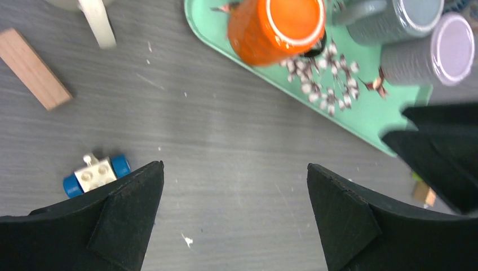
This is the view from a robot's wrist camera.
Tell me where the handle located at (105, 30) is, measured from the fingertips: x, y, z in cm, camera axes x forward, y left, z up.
(4.5, 10.5, 10.3)
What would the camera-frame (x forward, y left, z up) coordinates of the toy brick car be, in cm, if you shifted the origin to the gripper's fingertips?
(9.7, 13.5, -1.8)
